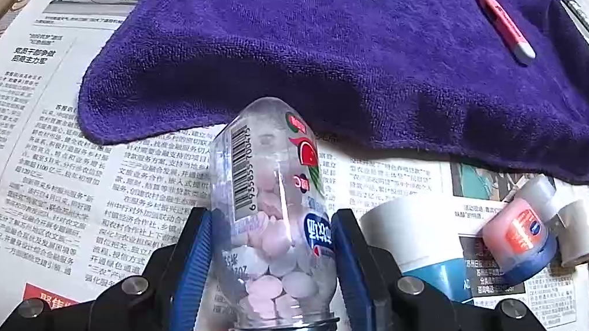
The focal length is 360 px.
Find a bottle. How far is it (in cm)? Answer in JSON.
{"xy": [272, 233], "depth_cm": 8.8}
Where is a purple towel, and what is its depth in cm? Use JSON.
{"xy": [233, 21], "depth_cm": 19.2}
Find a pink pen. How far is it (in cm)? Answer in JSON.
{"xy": [514, 39], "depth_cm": 22.3}
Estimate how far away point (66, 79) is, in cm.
16.0
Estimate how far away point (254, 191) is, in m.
0.093
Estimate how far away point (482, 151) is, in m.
0.155
